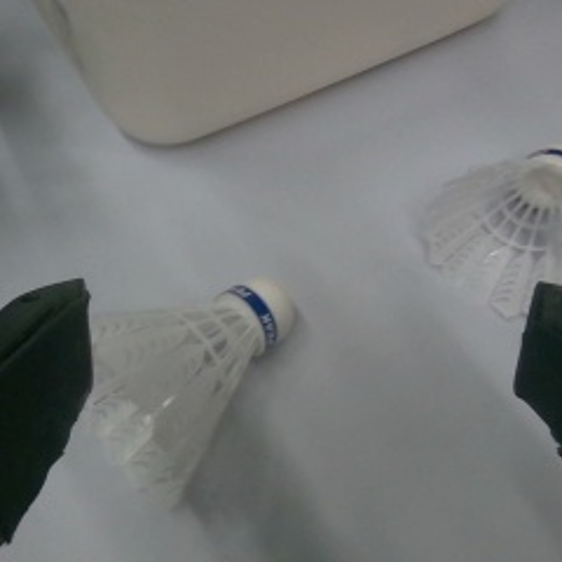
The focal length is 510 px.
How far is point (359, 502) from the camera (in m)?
0.171
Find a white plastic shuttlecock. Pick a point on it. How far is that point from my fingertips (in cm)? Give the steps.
Where the fingertips would meet: pixel (292, 310), depth ≈ 11.2 cm
White plastic shuttlecock: pixel (174, 354), depth ≈ 14.4 cm
Ahead = object depth − fingertip depth = 14.4 − 11.2 = 3.2 cm
Right of the fingertips ≈ -3.1 cm
Down from the fingertips ≈ 1.5 cm
Distance = √(ahead² + right² + down²) = √(3.2² + (-3.1)² + 1.5²) = 4.7 cm
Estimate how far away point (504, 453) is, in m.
0.180
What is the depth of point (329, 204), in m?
0.228
